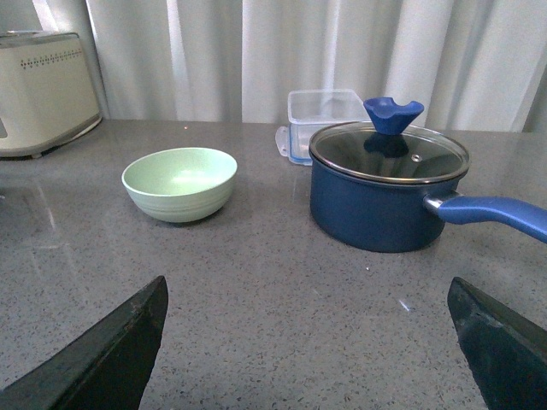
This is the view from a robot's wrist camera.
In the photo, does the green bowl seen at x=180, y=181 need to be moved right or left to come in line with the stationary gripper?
right
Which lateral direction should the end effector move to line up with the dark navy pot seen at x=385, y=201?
right
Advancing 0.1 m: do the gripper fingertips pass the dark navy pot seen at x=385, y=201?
no
